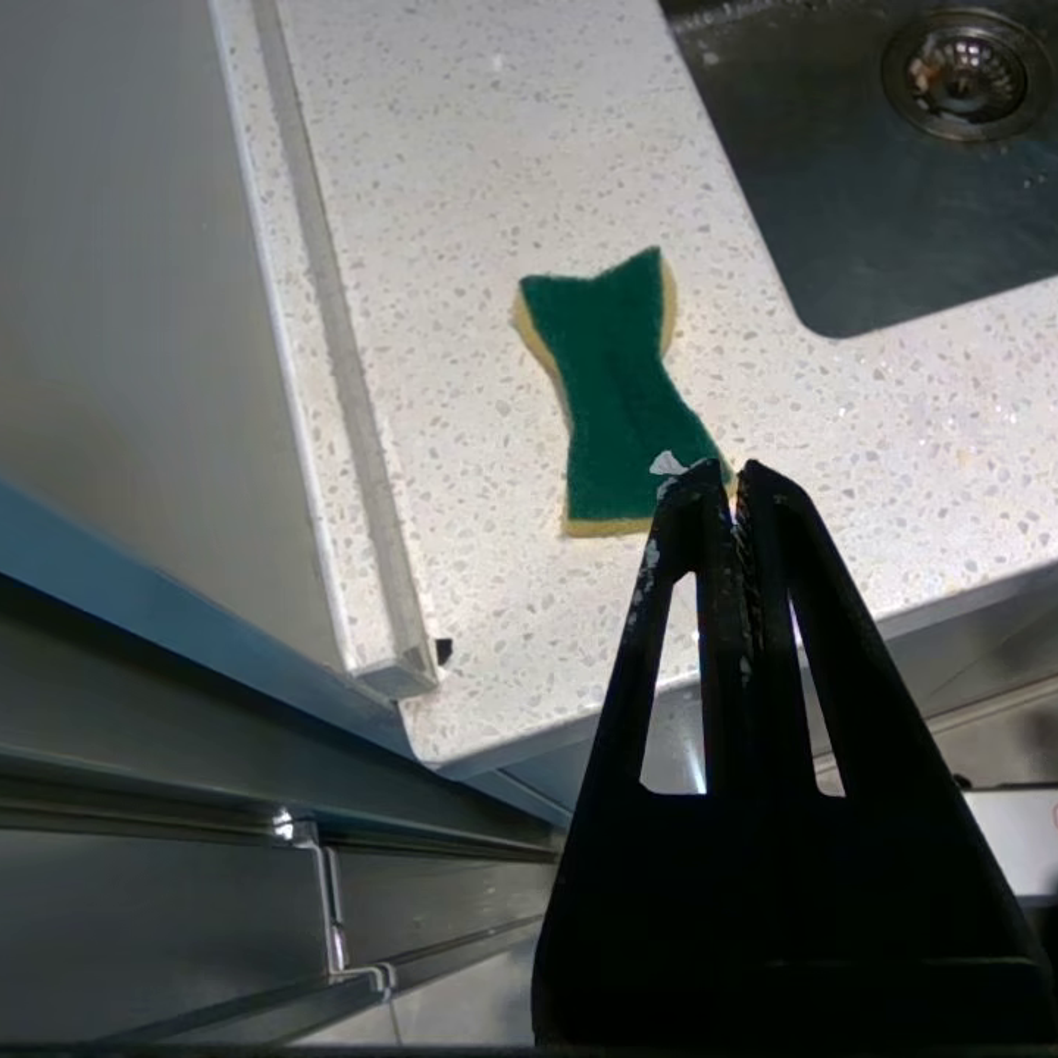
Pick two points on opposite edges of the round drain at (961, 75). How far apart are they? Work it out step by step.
Actual span ≈ 11.6 cm
Endpoints: (883, 75), (1049, 75)
Span in pixels = 1049 - 883 = 166 px
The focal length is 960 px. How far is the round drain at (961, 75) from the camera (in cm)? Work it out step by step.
Depth = focal length * actual span / span in pixels = 960 * 11.6 / 166 = 67.1 cm
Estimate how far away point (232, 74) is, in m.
0.342
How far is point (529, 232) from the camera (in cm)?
36.3
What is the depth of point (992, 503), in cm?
31.5
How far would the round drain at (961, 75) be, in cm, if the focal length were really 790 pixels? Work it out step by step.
Depth = focal length * actual span / span in pixels = 790 * 11.6 / 166 = 55.2 cm
